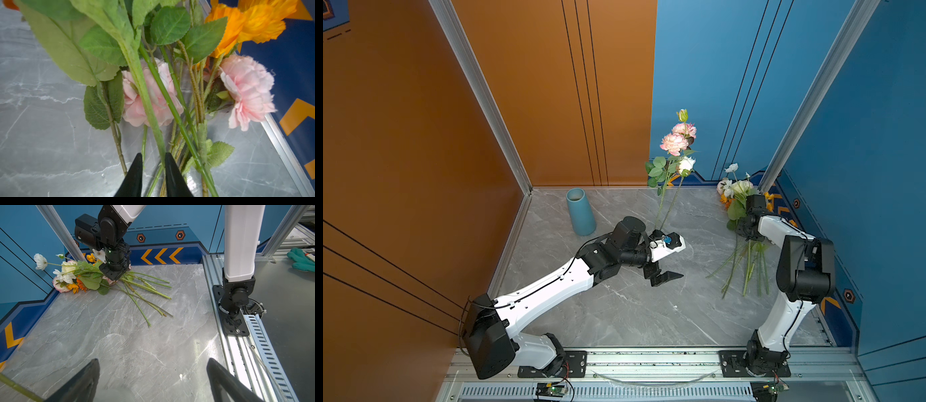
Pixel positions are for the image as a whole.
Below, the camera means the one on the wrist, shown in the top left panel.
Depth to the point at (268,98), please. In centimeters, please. 9.7 centimeters
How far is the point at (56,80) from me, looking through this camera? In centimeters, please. 14.1 centimeters
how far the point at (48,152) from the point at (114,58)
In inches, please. 5.5 inches
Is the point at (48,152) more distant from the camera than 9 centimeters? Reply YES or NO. YES
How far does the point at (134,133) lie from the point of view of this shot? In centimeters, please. 14.1 centimeters
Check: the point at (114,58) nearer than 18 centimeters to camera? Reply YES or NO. YES
